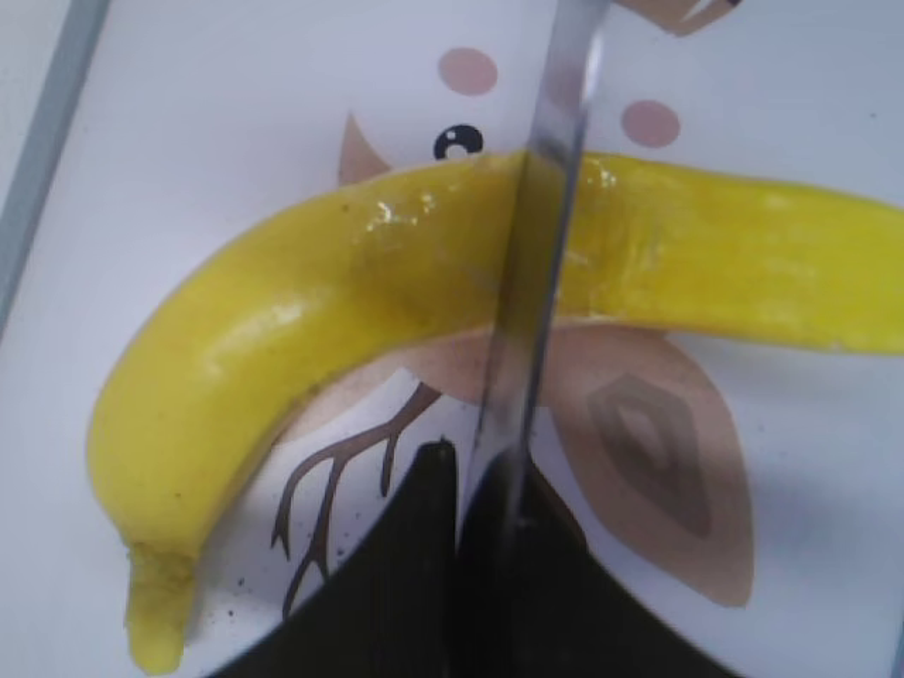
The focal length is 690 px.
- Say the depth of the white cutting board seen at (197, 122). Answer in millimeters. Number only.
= 144
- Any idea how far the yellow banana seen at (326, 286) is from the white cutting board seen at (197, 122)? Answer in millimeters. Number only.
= 56
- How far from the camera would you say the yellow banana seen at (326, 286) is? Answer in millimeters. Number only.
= 115
